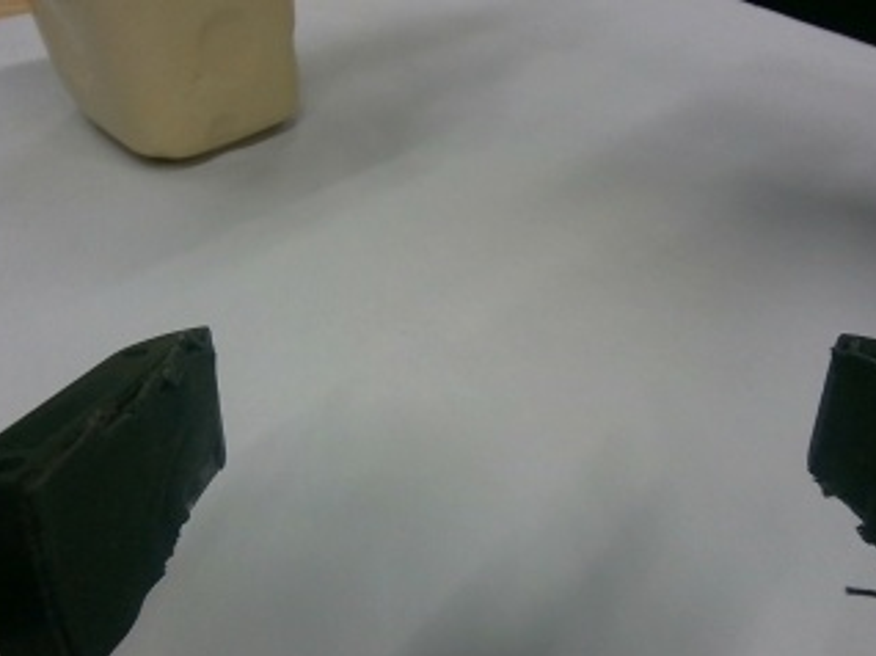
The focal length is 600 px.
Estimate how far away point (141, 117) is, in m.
0.234
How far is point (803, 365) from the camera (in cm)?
21.6
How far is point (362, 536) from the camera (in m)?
0.157
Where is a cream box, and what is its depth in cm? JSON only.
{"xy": [172, 70], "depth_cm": 22.4}
